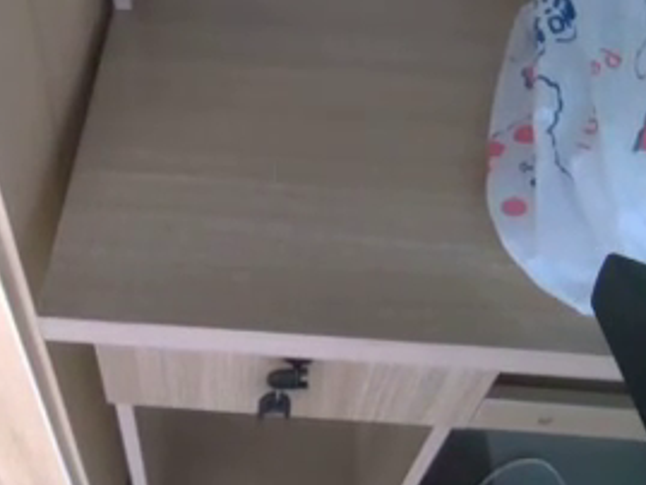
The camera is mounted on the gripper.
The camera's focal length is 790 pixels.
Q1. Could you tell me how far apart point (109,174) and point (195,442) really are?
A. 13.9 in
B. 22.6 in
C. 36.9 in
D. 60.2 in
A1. B

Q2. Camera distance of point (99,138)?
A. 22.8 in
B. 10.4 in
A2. A

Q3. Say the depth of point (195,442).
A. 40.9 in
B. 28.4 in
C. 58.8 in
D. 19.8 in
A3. A

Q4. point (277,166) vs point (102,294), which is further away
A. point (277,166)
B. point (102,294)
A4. A

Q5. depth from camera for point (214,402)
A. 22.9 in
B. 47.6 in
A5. A

